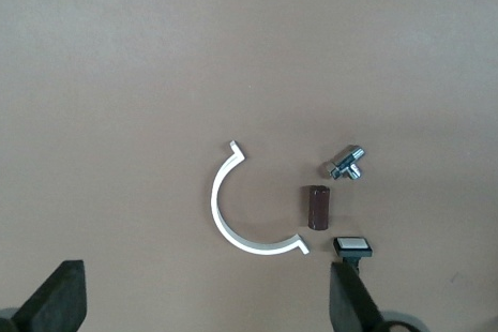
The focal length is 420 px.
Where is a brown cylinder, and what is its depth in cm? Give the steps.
Pixel: (319, 194)
Endpoints: (318, 229), (319, 186)
Apparent size = √((319 − 318)² + (229 − 186)²) = 43 px
True size ≈ 6.5 cm
Depth = focal length × true size / apparent size = 420 × 6.5 / 43 = 63.5 cm
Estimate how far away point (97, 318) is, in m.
0.648
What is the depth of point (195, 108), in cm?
60.1
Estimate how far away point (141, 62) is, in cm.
58.9
